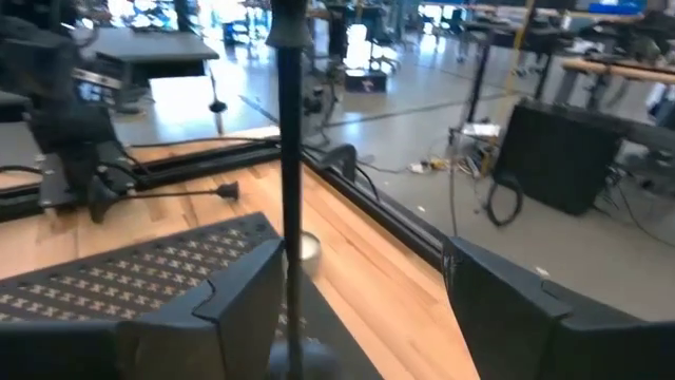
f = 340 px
From the fingertips, the distance to the stem at (290, 228) comes to 2.6cm.
